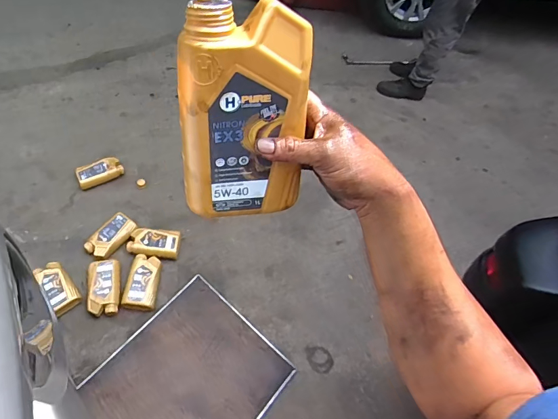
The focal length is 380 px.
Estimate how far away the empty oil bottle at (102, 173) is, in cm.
183.4
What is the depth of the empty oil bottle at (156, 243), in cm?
159.3
